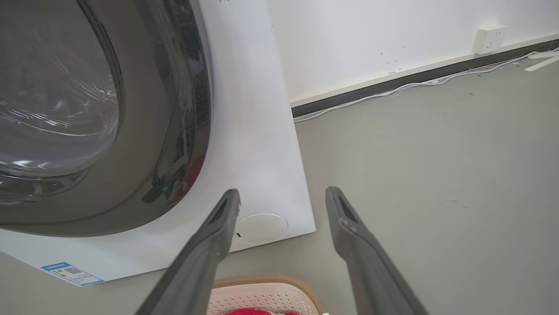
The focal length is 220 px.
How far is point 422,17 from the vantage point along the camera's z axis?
63.6 cm

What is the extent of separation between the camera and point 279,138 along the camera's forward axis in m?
0.264

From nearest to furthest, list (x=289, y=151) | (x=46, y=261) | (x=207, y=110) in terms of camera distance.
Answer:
1. (x=207, y=110)
2. (x=289, y=151)
3. (x=46, y=261)

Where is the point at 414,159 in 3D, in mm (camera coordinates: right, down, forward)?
(361, 3, 567)

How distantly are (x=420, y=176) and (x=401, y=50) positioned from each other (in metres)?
0.444

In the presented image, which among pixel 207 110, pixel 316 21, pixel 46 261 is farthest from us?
pixel 316 21

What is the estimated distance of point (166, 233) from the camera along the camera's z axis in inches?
14.48

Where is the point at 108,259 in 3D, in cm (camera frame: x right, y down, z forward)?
(-33.1, 19.6, 40.3)

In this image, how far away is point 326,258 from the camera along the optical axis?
0.423 m

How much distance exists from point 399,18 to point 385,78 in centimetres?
19.4

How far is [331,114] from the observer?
771mm

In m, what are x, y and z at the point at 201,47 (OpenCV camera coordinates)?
(-0.054, -0.076, 0.147)

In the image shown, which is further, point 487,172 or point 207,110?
point 487,172

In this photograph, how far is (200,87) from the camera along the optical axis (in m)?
0.164

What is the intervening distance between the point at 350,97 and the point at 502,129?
0.443m

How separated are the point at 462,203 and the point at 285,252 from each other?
1.296 feet

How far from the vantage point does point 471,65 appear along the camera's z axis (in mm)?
724

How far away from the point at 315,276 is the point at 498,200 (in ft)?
1.387

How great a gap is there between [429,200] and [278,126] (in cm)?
42.5

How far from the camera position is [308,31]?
2.099ft

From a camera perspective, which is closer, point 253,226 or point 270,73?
point 270,73

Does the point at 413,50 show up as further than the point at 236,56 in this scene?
Yes

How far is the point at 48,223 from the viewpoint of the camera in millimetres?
266
